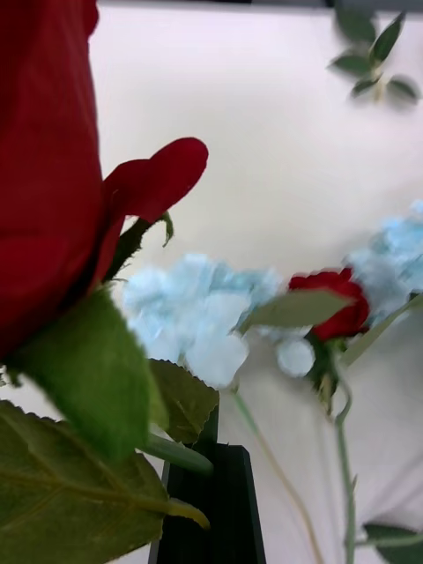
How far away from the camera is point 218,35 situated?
394mm

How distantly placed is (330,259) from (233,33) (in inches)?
11.24

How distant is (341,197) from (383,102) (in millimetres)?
150

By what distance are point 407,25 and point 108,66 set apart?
0.401 metres

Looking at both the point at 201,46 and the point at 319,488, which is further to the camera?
the point at 201,46

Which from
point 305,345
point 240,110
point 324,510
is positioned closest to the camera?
point 305,345

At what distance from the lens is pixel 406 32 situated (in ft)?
1.496

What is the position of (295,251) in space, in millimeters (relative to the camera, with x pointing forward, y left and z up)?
(368, -92, 33)

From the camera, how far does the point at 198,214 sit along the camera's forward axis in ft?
1.155

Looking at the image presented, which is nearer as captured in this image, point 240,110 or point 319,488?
point 319,488

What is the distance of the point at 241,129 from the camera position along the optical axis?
0.379 metres

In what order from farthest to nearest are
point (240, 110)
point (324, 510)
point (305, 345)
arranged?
1. point (240, 110)
2. point (324, 510)
3. point (305, 345)

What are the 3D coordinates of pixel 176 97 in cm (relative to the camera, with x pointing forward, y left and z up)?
(36.9, 3.5, 19.9)

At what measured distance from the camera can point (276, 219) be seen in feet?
1.213

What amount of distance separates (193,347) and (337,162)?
0.298m

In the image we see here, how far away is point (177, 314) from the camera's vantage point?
0.218m

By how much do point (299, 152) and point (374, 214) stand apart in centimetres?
11.3

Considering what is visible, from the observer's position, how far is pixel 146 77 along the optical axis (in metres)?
0.365

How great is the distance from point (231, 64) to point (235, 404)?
37.0 cm

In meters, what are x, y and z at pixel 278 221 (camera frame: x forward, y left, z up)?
(0.370, -0.073, 0.065)

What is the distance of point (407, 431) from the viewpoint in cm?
36.1

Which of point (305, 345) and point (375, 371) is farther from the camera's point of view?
point (375, 371)

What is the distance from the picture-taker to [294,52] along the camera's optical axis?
41.2 centimetres
